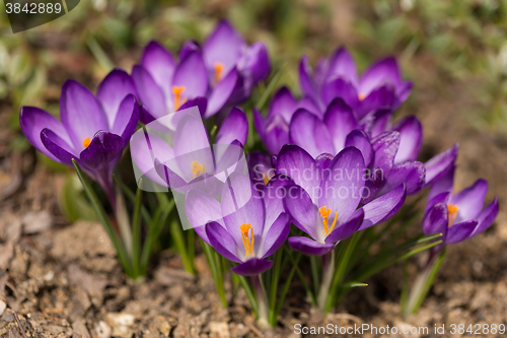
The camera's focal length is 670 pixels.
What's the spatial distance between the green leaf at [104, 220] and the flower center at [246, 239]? Roughly 3.3 inches
